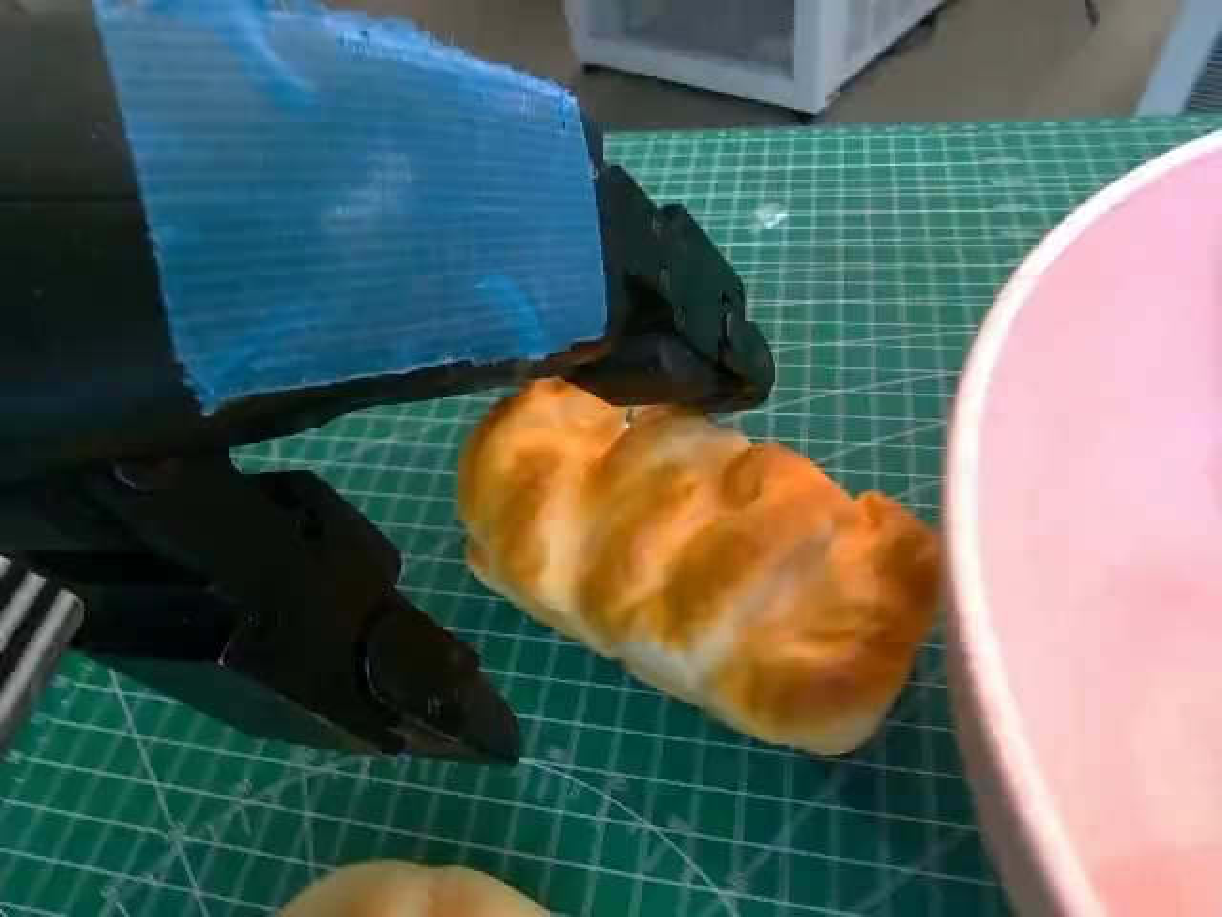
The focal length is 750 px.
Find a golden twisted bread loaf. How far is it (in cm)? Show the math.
Position in the image: (694, 553)
Endpoints: (469, 445), (911, 661)
Apparent size = √((911 − 469)² + (661 − 445)²) = 492 px
Actual size ≈ 10.2 cm
Distance = focal length × actual size / apparent size = 750 × 10.2 / 492 = 15.5 cm
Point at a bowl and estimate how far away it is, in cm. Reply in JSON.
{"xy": [1083, 459], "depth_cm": 13.5}
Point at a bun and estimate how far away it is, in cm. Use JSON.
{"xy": [384, 887], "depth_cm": 12.9}
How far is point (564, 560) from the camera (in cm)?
16.0
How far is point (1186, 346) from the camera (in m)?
0.14
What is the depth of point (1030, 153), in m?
0.28
